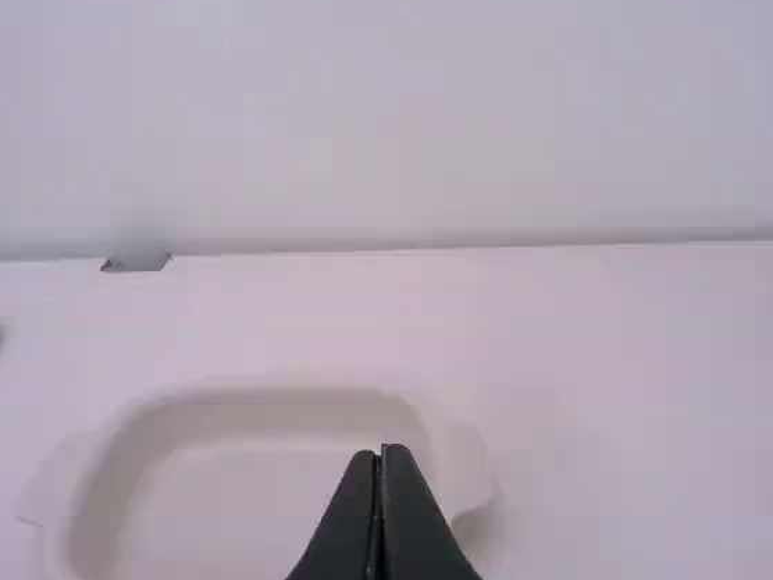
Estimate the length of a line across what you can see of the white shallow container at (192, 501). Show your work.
Actual span ≈ 20.6 cm
Edge pixels: (46, 569), (429, 403)
Span in pixels = sqrt((429 - 46)^2 + (569 - 403)^2) = 417 px
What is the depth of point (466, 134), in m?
0.55
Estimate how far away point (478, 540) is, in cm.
29.4
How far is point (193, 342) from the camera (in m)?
0.45
